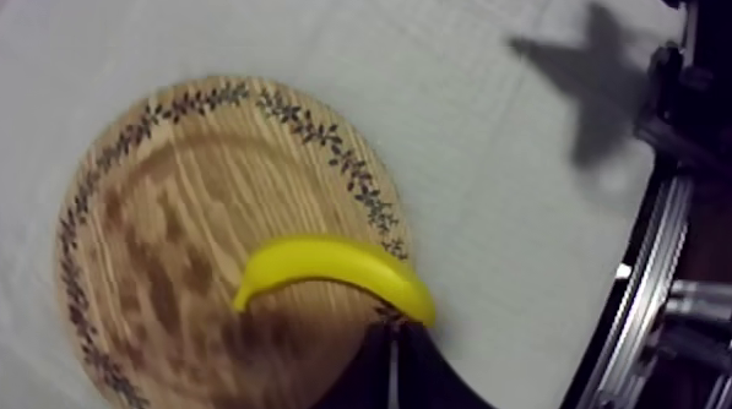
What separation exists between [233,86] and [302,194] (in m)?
0.099

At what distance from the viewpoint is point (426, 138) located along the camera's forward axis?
13.84 inches

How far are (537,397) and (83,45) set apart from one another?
19.82 inches

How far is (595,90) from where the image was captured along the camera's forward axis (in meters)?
0.349

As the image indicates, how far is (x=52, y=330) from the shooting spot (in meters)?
0.360

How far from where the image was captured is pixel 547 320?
33.7 centimetres

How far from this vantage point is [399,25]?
360 mm

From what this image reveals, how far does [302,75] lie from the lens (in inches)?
14.17

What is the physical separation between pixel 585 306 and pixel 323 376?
0.682 feet

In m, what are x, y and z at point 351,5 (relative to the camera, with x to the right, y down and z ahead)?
(-0.013, -0.163, 0.364)

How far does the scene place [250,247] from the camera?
33.7 cm

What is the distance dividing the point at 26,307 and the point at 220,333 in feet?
0.722

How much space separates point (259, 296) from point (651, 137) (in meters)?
0.340

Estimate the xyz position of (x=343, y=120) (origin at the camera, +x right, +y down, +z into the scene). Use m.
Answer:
(-0.016, -0.061, 0.343)

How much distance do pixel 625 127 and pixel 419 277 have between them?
210 millimetres

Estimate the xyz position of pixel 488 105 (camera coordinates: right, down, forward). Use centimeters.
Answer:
(9.4, -7.6, 35.2)

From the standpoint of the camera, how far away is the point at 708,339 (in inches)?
12.58

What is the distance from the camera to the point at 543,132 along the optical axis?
0.349 meters
